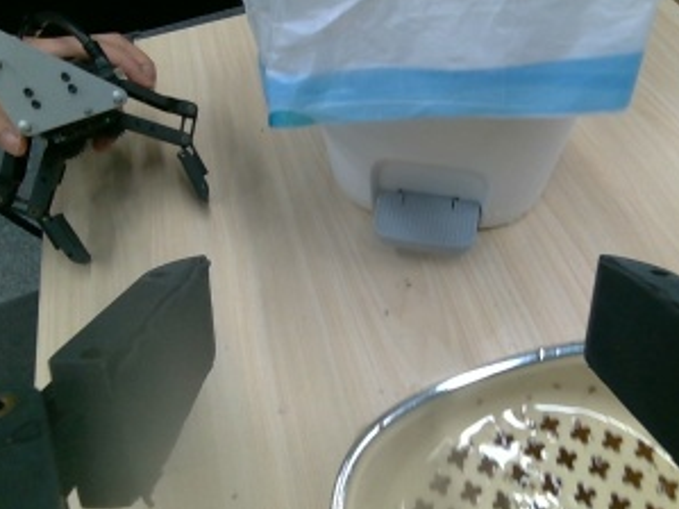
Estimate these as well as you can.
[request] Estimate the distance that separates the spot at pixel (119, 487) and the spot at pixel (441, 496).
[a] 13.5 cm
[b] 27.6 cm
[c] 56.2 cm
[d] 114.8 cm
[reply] a
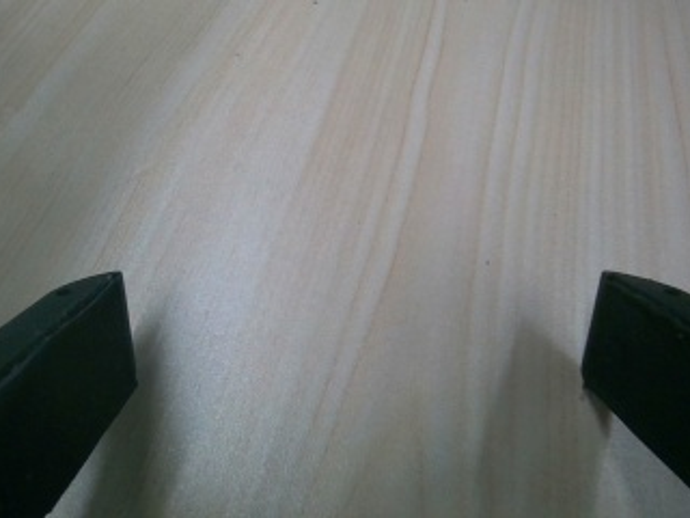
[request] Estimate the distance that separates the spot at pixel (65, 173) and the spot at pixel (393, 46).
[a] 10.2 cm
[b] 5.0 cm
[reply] a
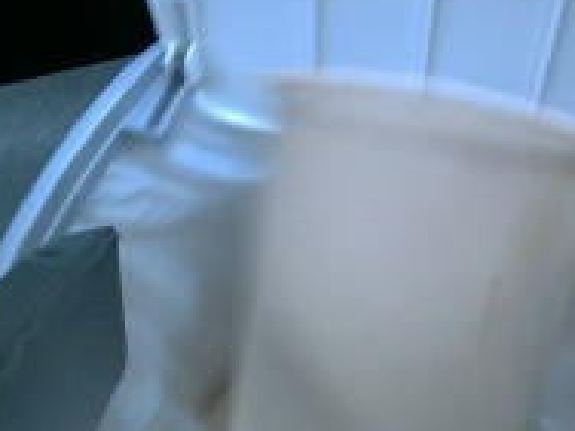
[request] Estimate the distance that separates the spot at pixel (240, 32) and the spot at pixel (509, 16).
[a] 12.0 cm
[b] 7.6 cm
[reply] b
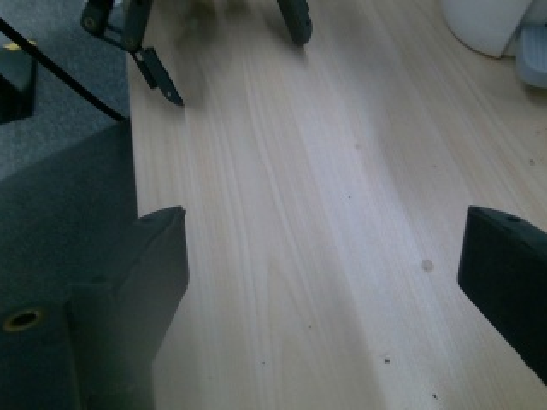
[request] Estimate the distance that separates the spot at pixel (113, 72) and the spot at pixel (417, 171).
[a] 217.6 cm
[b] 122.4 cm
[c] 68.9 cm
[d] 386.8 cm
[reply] b
